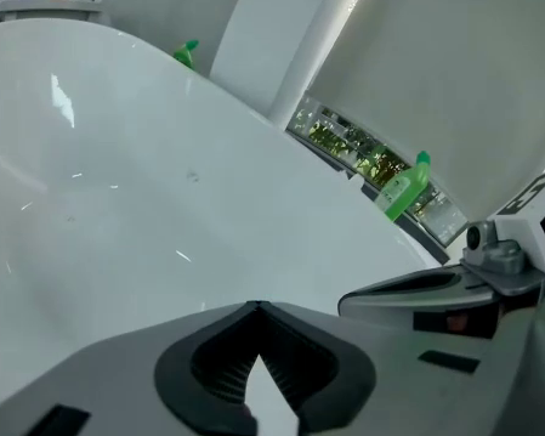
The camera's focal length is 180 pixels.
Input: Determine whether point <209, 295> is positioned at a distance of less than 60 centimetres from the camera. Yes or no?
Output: Yes.
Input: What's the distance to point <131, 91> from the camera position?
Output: About 38.2 centimetres.
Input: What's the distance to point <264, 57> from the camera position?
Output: About 32.8 centimetres.
